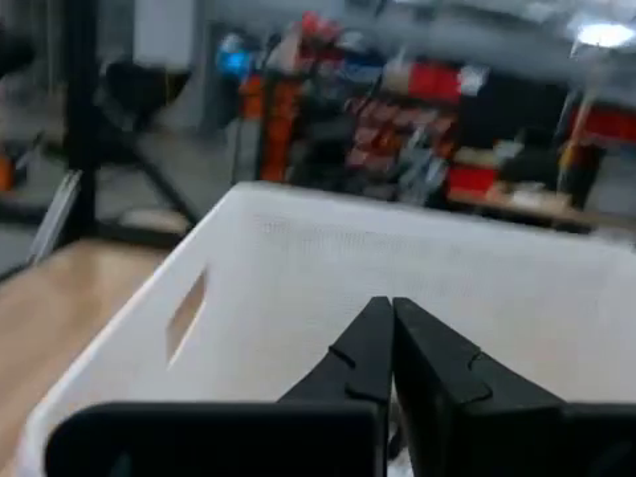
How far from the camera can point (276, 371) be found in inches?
15.92

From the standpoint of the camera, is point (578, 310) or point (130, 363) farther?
point (578, 310)

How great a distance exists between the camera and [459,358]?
2.73 inches

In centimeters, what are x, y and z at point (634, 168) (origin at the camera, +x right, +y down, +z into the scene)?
(159.9, -35.2, 206.5)

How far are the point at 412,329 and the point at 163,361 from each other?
15.1 centimetres

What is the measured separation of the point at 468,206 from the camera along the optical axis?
83.84 inches

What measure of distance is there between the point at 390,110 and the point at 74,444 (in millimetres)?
2248

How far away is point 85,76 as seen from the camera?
2.158 feet

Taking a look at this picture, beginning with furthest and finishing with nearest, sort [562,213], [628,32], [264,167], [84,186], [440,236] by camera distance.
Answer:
[628,32] → [264,167] → [562,213] → [84,186] → [440,236]

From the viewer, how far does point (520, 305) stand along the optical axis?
37.5cm

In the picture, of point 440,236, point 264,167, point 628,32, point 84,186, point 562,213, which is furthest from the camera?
point 628,32

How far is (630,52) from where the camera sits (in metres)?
3.51

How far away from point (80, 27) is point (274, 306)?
0.53 metres

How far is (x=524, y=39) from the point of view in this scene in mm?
3693

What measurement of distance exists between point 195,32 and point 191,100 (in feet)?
2.12

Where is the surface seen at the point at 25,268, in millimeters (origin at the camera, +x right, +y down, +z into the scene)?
(-402, 41, 619)

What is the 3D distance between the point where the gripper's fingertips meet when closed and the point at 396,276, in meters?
0.27

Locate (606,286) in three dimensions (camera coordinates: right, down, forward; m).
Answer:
(0.257, 0.043, 0.365)

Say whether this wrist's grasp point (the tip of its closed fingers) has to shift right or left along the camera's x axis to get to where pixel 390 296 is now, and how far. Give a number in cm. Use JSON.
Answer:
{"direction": "right", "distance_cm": 4.6}

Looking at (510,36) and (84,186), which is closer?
(84,186)

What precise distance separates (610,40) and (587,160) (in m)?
2.27

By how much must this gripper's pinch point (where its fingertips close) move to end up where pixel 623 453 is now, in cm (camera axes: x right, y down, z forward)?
(0.7, -0.1, -7.5)

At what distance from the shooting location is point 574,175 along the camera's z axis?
2152 mm

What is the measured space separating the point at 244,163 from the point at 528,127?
2.46 meters

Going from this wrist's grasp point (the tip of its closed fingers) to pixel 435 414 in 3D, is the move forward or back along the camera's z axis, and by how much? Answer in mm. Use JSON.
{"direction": "back", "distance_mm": 42}

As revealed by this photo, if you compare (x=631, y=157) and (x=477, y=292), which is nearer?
(x=477, y=292)

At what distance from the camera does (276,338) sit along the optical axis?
0.39 meters
